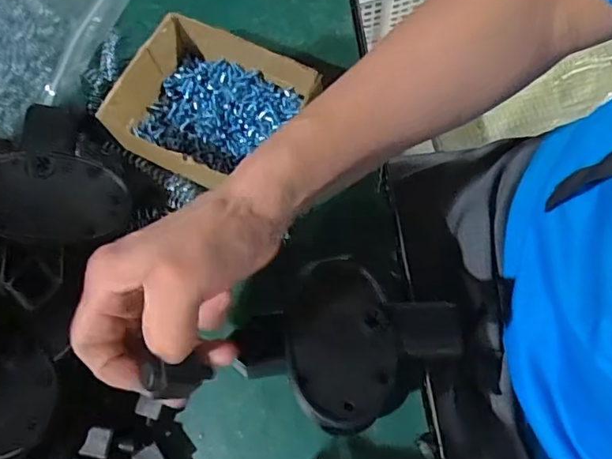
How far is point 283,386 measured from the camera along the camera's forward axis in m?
0.353

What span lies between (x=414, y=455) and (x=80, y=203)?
26.0 cm

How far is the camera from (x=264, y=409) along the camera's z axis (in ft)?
1.152

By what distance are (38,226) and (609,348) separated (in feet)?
1.122

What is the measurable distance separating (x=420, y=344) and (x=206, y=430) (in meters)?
0.147

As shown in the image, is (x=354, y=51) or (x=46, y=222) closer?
(x=46, y=222)

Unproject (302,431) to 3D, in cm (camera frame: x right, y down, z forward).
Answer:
(-0.2, 12.8, 34.7)

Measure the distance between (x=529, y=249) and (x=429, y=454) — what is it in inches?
6.74

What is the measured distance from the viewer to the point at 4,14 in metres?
0.402

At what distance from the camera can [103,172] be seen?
0.362m

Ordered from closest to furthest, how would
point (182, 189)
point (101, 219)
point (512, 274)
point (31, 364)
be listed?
point (31, 364) → point (101, 219) → point (182, 189) → point (512, 274)

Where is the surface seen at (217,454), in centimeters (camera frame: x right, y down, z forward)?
(-5.6, 14.2, 34.8)

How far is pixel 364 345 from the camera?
12.79 inches

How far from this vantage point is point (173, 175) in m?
0.391

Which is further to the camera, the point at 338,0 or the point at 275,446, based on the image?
the point at 338,0

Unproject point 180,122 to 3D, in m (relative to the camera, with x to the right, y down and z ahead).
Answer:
(-0.092, -0.078, 0.402)

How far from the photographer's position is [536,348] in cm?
38.5

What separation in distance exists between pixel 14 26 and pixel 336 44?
240 mm

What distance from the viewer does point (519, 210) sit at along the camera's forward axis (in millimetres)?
431

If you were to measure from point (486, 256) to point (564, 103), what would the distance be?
0.250m

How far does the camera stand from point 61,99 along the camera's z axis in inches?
15.86

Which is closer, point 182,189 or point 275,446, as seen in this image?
point 275,446

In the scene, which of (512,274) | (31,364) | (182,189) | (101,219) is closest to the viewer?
(31,364)
